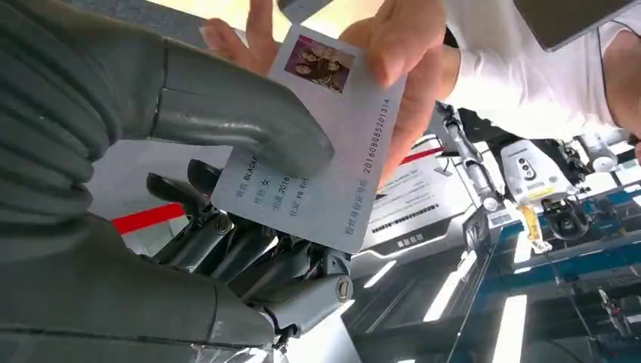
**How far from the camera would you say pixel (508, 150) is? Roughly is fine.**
5 feet

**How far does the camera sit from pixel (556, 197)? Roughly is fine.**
5 feet

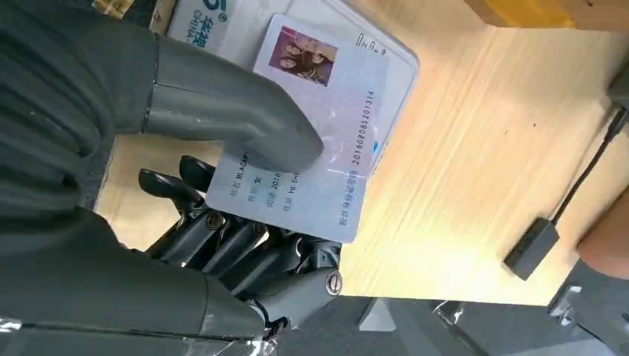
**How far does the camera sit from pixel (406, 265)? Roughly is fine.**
1 foot

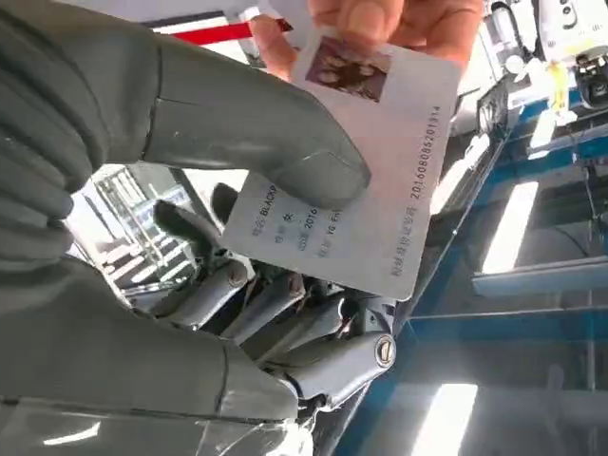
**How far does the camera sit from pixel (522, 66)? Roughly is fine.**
6 feet

